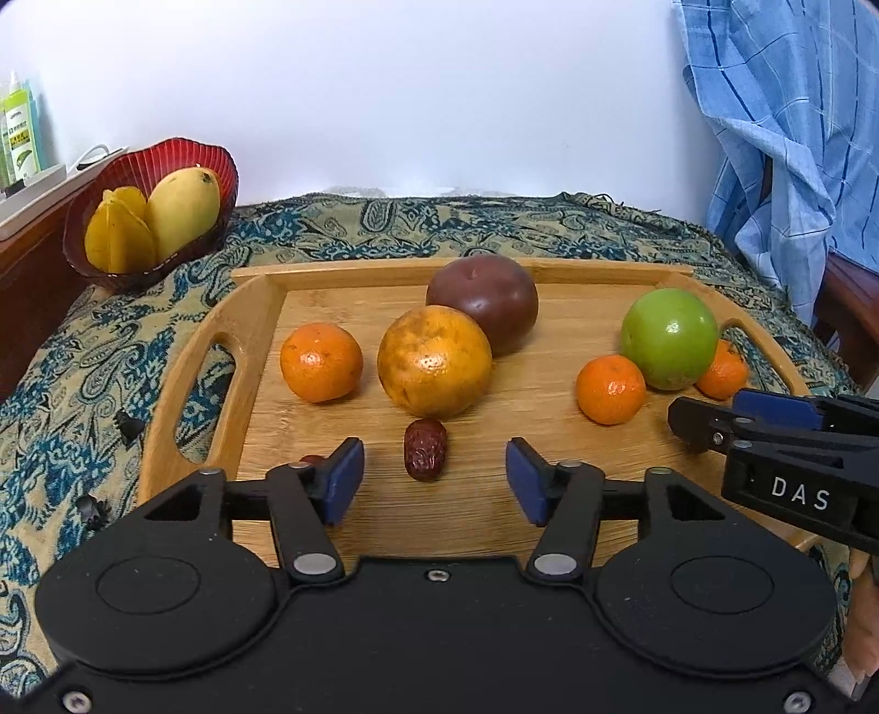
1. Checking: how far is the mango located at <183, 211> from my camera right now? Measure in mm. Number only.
312
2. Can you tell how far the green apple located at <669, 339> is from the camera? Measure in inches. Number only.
7.5
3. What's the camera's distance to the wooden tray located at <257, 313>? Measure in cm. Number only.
24.6
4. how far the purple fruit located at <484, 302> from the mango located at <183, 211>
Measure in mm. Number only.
293
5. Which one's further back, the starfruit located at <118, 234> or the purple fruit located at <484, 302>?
starfruit
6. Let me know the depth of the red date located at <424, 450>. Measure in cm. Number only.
16.9
